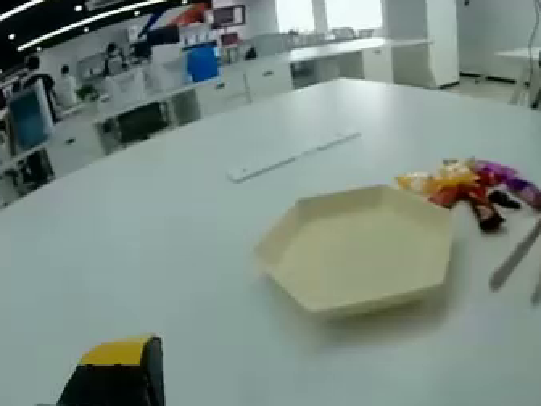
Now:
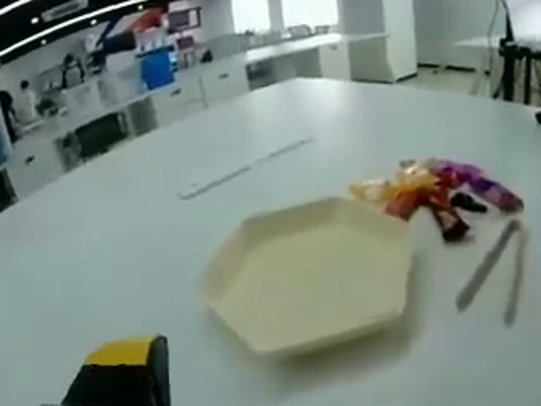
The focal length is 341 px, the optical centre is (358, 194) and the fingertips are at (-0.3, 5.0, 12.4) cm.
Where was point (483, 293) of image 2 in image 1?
[513, 277]
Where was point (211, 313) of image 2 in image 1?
[267, 277]
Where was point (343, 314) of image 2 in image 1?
[388, 285]
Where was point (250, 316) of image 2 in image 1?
[302, 281]
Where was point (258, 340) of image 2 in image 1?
[310, 301]
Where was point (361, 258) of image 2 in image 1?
[405, 239]
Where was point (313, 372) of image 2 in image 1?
[357, 332]
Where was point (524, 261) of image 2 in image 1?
out of view
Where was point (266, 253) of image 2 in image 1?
[317, 231]
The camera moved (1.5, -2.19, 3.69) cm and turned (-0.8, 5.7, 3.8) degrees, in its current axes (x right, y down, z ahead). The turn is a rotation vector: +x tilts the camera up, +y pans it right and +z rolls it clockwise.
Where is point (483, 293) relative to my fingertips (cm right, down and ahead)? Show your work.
Same point in image 1: (513, 277)
Lens distortion: large, but it mostly cancels out here
With the camera's turn undone = (513, 277) rotated by (0.8, -5.7, -3.8) degrees = (478, 260)
Shift in y = 260 - 293 = -33 px
Pixels from centre = 260 - 194 = 66 px
Depth = (focal length * move down - pixels from centre * move ahead) / shift = (341 * (-2.19) - 66 * 3.69) / (-33) = (-746.79 - 243.54) / (-33) = -990.33 / (-33) = 30.0 cm
Right of the camera: about 11.8 cm
Down from the camera: about 9.4 cm
From the fingertips = (right, down, depth) - fingertips = (11.8, 9.4, 30.0) - (-0.3, 5.0, 12.4) = (12.1, 4.4, 17.6) cm
Would the fingertips close on that exact spot? no
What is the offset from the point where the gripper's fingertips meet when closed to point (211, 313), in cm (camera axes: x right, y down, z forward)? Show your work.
Same point in image 1: (267, 277)
Lens distortion: too large to triangulate
Estimated depth: about 30.1 cm
Right of the camera: about -14.6 cm
Down from the camera: about 11.8 cm
From the fingertips = (right, down, depth) - fingertips = (-14.6, 11.8, 30.1) - (-0.3, 5.0, 12.4) = (-14.3, 6.8, 17.7) cm
Would the fingertips close on that exact spot? no
